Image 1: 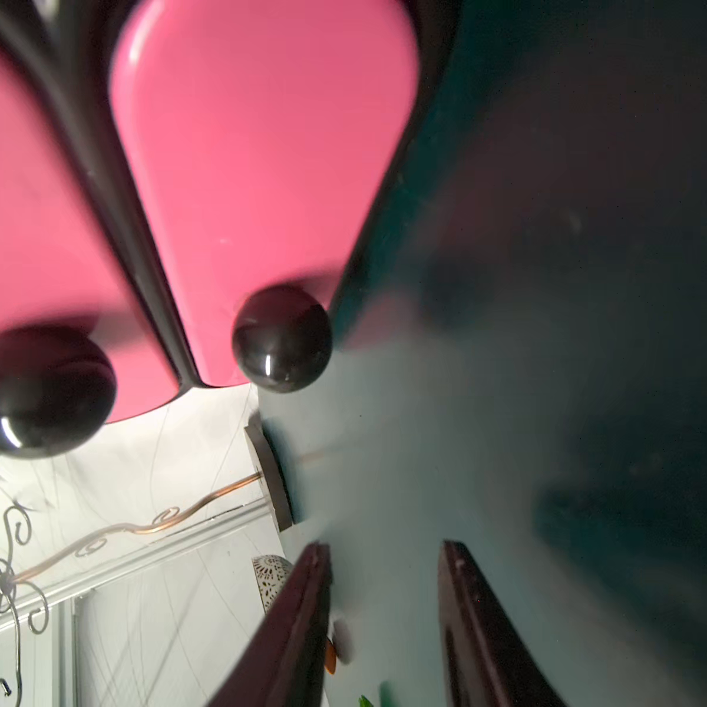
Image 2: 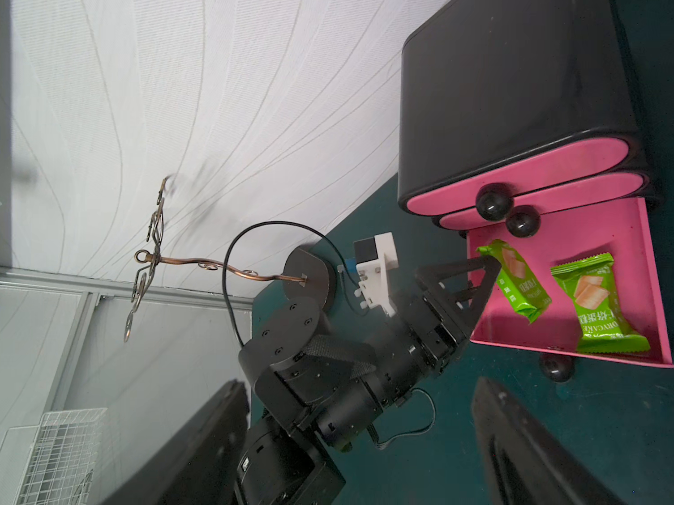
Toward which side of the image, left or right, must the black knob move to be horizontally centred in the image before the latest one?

right

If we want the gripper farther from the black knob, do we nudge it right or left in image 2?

left

